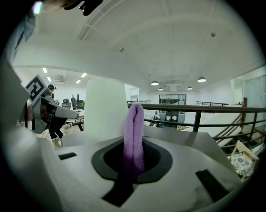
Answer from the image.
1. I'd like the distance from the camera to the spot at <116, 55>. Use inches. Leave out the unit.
96.7
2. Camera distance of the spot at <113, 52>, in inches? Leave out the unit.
89.8
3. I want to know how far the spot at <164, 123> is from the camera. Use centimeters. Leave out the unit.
76.3
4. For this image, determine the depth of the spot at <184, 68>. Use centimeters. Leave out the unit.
308.1
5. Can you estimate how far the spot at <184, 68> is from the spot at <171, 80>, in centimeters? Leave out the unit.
171.0
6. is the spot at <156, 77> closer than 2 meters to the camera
no
